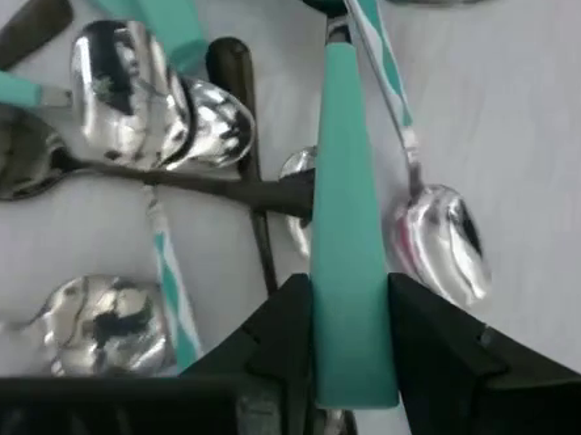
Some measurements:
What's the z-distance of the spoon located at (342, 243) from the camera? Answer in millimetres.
102

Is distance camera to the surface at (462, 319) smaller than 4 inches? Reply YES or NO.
YES.

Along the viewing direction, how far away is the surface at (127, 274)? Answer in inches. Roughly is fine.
7

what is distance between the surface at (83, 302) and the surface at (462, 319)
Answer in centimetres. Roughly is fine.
14

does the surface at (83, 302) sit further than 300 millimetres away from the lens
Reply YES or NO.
NO.

